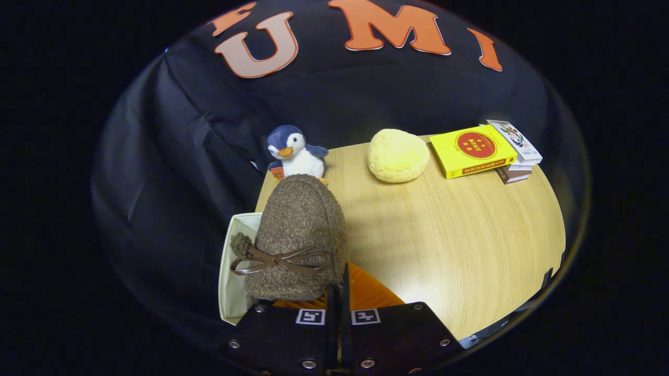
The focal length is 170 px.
Q: I'd like the distance from the camera to the storage box near 231,292.
Options: 22.0 centimeters | 12.5 centimeters | 7.1 centimeters
A: 22.0 centimeters
Q: What's the z-distance of the spot at pixel 372,299 from the camera?
Options: 3.4 centimeters | 13.3 centimeters | 5.3 centimeters | 8.4 centimeters
A: 8.4 centimeters
Q: How far off is the spot at pixel 216,229 from whoever took this picture?
Options: 146.4 centimeters | 97.7 centimeters | 65.2 centimeters | 43.5 centimeters
A: 65.2 centimeters
Q: Who's farther from the camera here, the spot at pixel 308,203 or the spot at pixel 205,198?
Options: the spot at pixel 308,203 | the spot at pixel 205,198
A: the spot at pixel 205,198
Q: How far is the spot at pixel 223,296 from where the picture was taken?
Options: 38.0 centimeters | 20.0 centimeters | 5.5 centimeters | 10.5 centimeters
A: 20.0 centimeters
Q: what is distance of the spot at pixel 343,102 to the camera
Options: 11.8 centimeters | 53.8 centimeters | 25.1 centimeters
A: 53.8 centimeters
Q: Distance of the spot at pixel 375,213 from the lens?
Options: 101.5 centimeters | 66.2 centimeters | 43.2 centimeters
A: 43.2 centimeters
Q: Not the pixel distance, the real one: how far is the storage box near 231,292 from the spot at pixel 216,229?
Options: 97.0 centimeters | 35.0 centimeters | 21.0 centimeters | 58.2 centimeters
A: 58.2 centimeters
